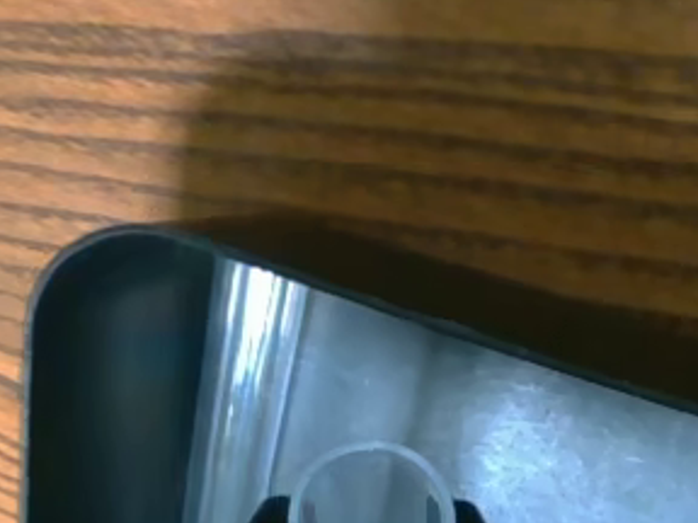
Operator: Depth estimate for point [624, 441], please.
Robot: It's about 0.132 metres away.
Operator: Distance of point [153, 383] from the lens?
Robot: Close to 0.141 metres.
Operator: I want to know how far point [122, 61] is from the camera.
Robot: I'd say 0.150 metres.
